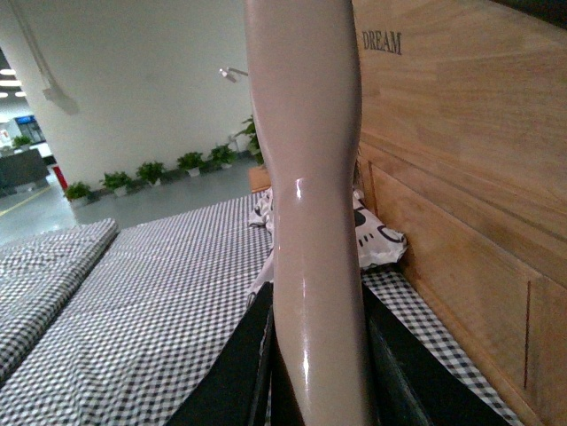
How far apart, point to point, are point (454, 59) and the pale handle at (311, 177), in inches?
approximately 19.4 inches

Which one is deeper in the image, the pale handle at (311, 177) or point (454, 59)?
point (454, 59)

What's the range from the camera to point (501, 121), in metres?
approximately 0.420 metres

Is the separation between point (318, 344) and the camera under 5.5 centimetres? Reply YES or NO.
NO

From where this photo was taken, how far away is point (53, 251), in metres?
approximately 1.427 metres

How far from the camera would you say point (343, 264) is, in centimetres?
approximately 8.9 centimetres

